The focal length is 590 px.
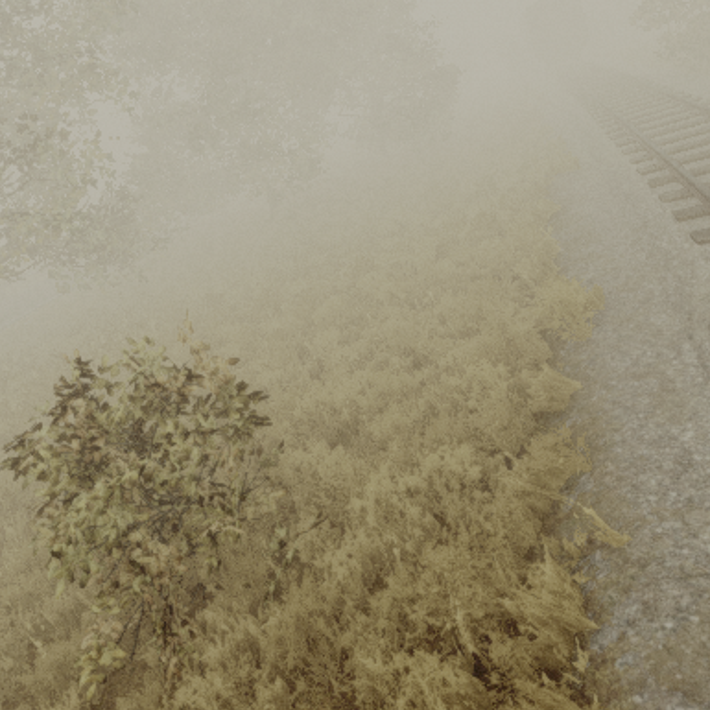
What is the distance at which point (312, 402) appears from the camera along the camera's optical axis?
745 cm

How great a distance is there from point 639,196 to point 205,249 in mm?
16192

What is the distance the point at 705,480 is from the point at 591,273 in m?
4.35

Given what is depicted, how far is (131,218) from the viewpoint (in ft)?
57.6

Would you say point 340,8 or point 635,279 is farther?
point 340,8

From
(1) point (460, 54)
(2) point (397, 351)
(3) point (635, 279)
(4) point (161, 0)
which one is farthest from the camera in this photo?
(1) point (460, 54)

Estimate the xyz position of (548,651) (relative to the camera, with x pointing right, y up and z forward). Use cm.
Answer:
(120, -181, 403)

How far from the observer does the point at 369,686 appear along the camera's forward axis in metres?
4.38

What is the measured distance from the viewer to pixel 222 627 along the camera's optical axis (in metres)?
4.93

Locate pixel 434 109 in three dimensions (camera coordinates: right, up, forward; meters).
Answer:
(3.32, 10.38, 23.69)

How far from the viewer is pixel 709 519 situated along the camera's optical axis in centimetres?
412

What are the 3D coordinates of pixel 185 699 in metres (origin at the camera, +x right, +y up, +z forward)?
(-1.17, -2.30, 4.35)

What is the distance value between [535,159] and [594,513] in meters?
13.5

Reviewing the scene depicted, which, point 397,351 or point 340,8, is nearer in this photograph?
point 397,351

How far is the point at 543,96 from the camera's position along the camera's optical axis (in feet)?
96.4

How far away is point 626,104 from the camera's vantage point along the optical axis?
18.3m

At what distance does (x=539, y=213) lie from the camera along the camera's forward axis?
11659mm

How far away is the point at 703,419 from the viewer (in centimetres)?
493

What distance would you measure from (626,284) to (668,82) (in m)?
17.0

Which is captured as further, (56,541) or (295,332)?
(295,332)

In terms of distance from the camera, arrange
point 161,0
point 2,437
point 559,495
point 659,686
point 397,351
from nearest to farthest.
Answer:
point 659,686, point 559,495, point 397,351, point 2,437, point 161,0
